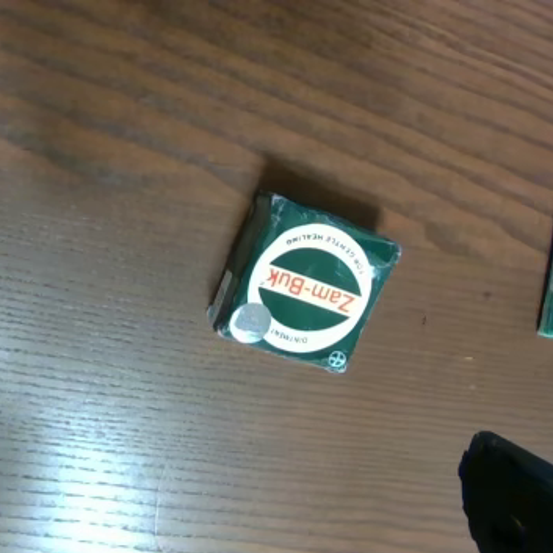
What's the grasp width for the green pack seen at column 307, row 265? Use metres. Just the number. 0.066
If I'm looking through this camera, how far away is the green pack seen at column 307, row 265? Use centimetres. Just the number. 20.9
